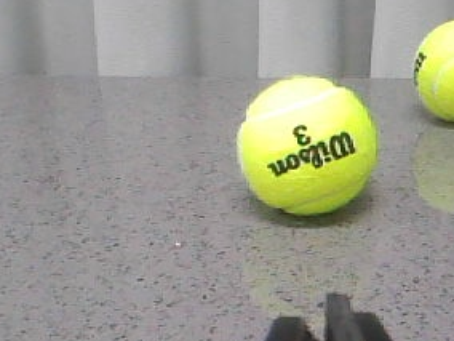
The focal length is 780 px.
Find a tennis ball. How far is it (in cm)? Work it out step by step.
Pixel: (307, 135)
Endpoints: (244, 121), (372, 171)
Span in the image = √((372 − 244)² + (171 − 121)²) = 137 px
Physical span ≈ 6.9 cm
Depth = focal length × physical span / span in the image = 780 × 6.9 / 137 = 39.3 cm
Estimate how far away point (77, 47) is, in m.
0.685
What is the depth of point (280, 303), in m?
0.326
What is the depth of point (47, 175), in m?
0.470
